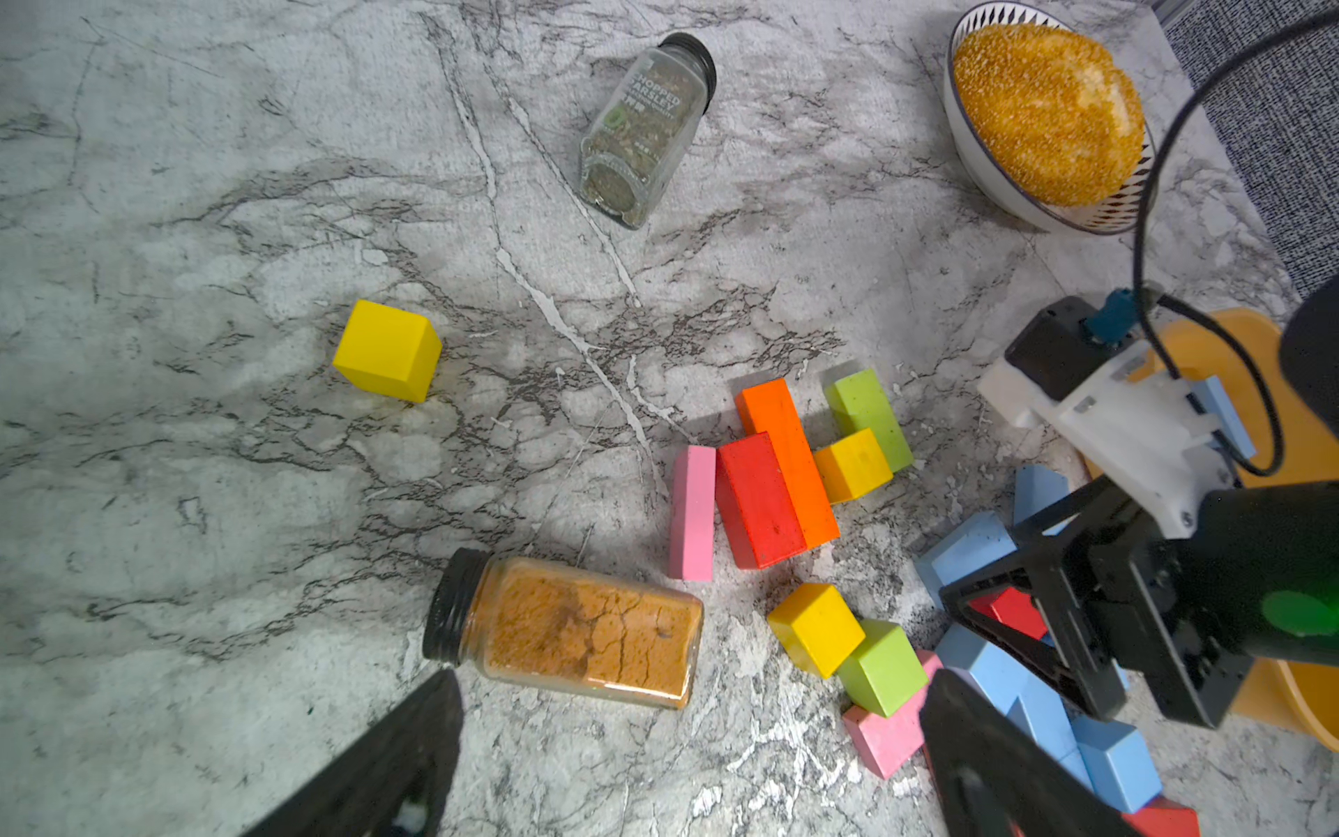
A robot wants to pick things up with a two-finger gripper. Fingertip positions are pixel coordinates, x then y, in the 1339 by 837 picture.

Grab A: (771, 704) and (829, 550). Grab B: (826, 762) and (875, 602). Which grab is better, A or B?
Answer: A

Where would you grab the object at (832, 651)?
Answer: [[777, 706], [830, 552]]

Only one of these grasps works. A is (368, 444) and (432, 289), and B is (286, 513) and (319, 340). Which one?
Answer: A

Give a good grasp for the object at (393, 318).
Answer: [[300, 345], [487, 377]]

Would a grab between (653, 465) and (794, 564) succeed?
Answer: Yes

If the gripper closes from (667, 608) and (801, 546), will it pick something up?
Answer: No

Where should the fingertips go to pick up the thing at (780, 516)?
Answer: [[696, 429], [741, 595]]

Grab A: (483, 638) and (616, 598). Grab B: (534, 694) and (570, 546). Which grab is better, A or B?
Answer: B

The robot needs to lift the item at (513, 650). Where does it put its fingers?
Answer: [[550, 708], [588, 542]]

